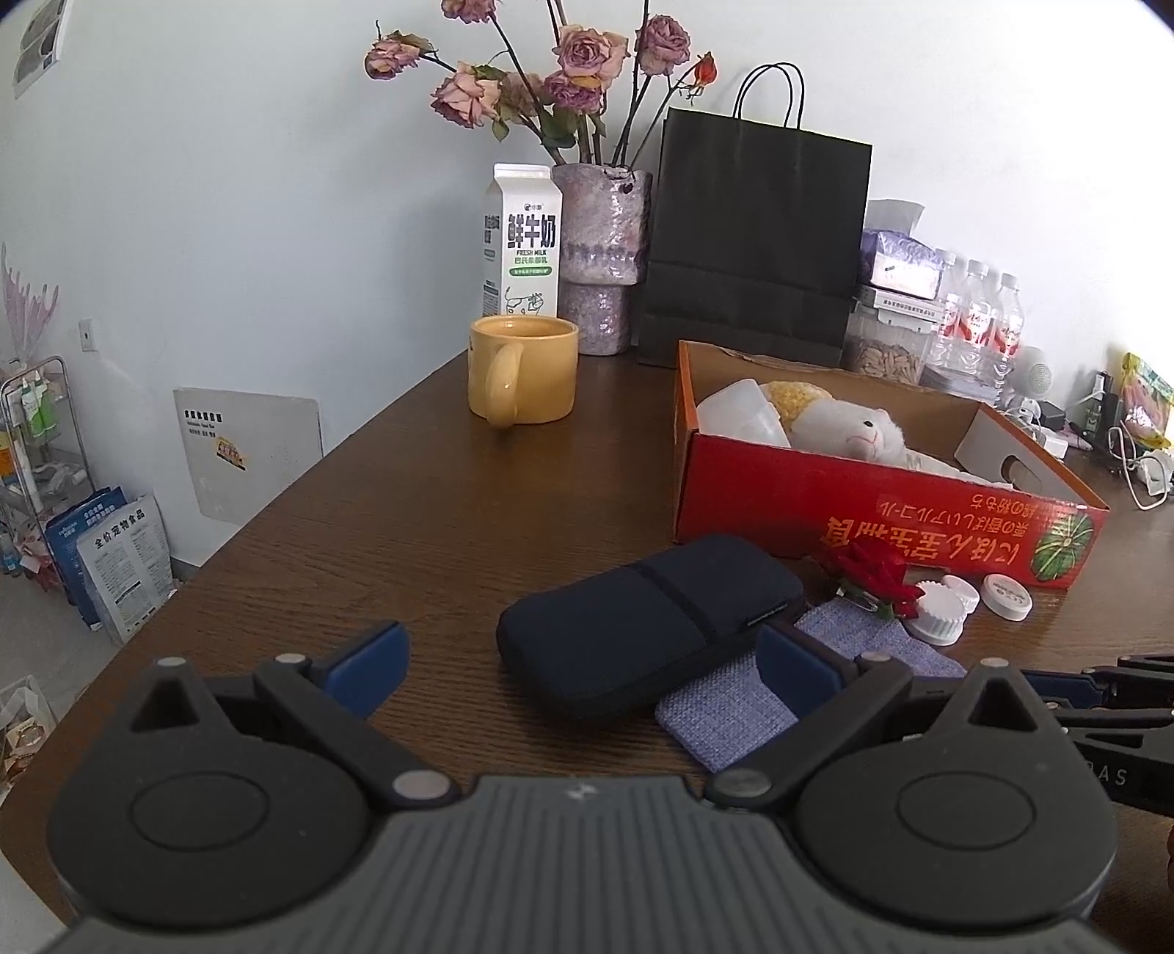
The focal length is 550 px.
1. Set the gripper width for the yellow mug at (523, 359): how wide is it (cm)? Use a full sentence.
The breadth of the yellow mug at (523, 359) is about 9.1 cm.
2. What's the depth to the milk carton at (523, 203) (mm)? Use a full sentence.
In this image, the depth of the milk carton at (523, 203) is roughly 543 mm.
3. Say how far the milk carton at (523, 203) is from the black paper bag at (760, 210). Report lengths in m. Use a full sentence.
The milk carton at (523, 203) and the black paper bag at (760, 210) sit about 0.274 m from each other.
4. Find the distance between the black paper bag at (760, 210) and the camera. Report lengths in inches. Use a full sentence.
Measured from the camera, the black paper bag at (760, 210) is 22.1 in away.
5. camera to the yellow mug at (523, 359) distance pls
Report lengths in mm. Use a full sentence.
Looking through the camera, the yellow mug at (523, 359) is about 426 mm away.
